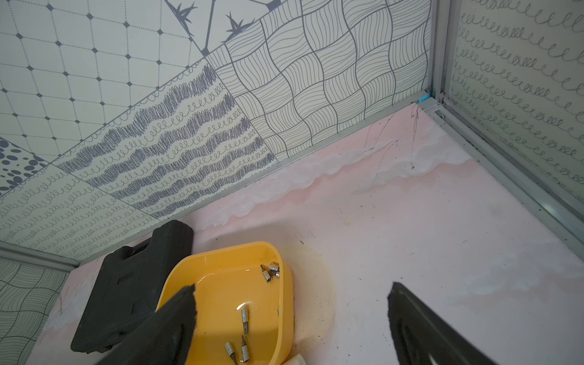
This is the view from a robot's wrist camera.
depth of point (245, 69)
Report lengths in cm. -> 37.0 cm, roughly.
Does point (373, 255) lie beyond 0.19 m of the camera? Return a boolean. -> true
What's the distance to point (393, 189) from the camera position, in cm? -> I'd say 35.3 cm.
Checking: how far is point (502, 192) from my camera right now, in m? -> Estimated at 0.285 m.
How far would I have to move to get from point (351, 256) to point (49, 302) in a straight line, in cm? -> It's about 92.7 cm.
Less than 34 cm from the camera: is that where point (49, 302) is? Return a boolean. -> false
